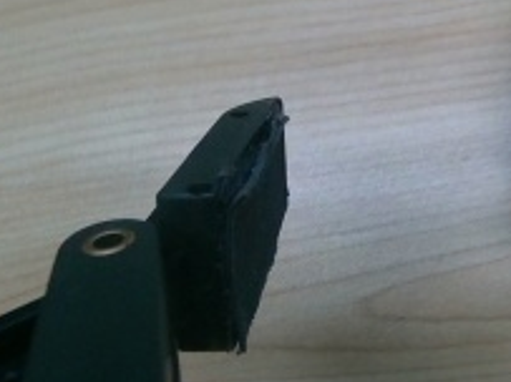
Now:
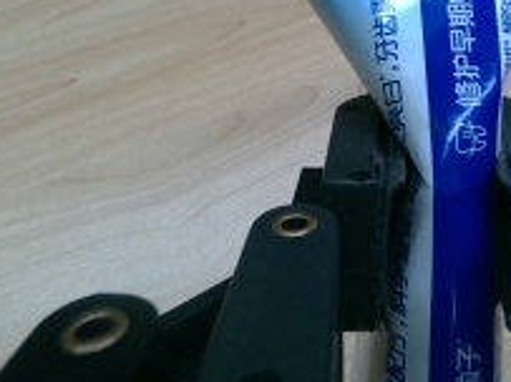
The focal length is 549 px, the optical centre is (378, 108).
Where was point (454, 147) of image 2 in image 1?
moved
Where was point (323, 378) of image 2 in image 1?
on the gripper
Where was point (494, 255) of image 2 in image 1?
on the gripper
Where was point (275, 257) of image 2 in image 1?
on the gripper
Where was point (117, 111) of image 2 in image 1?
out of view
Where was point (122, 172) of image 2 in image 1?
out of view
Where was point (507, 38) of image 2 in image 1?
moved
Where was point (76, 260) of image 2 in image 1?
out of view
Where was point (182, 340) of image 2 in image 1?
on the gripper
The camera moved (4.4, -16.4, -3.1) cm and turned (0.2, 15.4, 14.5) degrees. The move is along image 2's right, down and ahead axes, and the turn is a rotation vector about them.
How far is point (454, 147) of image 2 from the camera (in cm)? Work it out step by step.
In image 1: it moved, so can't triangulate
Depth by eye ≈ 8.6 cm
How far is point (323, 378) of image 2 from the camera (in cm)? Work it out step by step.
In image 1: it moves with the camera, so can't triangulate
Depth by eye ≈ 4.8 cm
